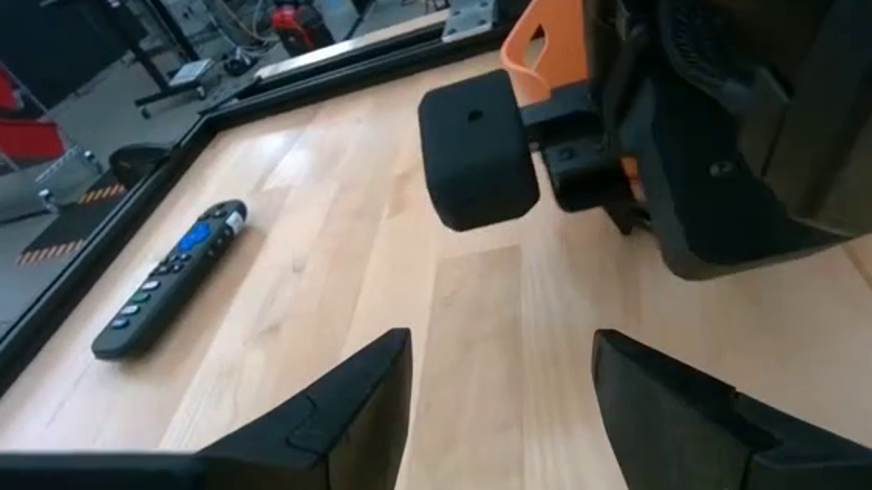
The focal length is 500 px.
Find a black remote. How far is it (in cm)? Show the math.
Pixel: (173, 280)
Endpoints: (109, 359), (239, 202)
Span in the image = sqrt((239 - 109)**2 + (359 - 202)**2) = 204 px
Real span ~ 13.5 cm
Distance = focal length * real span / span in the image = 500 * 13.5 / 204 = 33.1 cm
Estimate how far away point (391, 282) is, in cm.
28.3
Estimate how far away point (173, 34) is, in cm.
381.5
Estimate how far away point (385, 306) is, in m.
0.27
